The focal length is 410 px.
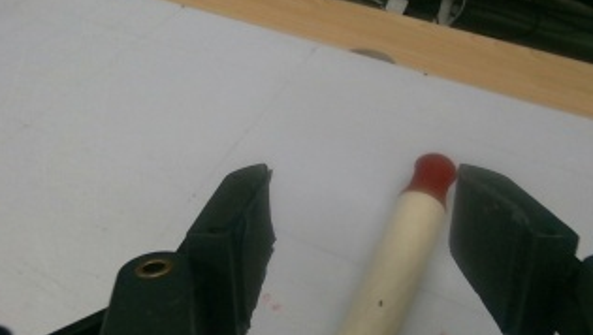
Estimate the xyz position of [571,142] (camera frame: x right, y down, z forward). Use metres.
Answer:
(0.160, -0.015, 0.226)

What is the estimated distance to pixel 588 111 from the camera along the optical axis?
0.878 feet

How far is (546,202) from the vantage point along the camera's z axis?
200 millimetres

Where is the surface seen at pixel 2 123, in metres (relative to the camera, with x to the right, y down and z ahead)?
(-0.172, -0.026, 0.254)

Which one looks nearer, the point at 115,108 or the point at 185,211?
the point at 185,211

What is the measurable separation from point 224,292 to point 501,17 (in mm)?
1756

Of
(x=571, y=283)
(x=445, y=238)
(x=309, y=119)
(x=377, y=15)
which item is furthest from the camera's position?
(x=377, y=15)

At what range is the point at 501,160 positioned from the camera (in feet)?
0.721

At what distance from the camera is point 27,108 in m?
0.262

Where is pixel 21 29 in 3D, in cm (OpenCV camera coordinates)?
(-20.0, -10.1, 31.9)

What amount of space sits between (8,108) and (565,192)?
325 mm

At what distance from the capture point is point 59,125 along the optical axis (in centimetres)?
25.1

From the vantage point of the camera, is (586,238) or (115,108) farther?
(115,108)

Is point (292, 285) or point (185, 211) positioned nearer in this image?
point (292, 285)

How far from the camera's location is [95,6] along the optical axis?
338 mm

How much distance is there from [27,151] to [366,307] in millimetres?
206

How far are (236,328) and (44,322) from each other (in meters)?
0.138

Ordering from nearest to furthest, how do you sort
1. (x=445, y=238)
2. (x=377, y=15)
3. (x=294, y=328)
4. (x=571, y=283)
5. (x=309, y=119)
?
(x=571, y=283) → (x=294, y=328) → (x=445, y=238) → (x=309, y=119) → (x=377, y=15)

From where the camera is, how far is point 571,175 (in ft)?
0.691

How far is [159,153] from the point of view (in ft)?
0.766

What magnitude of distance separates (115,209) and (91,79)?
0.112 metres

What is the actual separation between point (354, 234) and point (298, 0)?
10.04 inches

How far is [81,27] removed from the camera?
1.048 ft
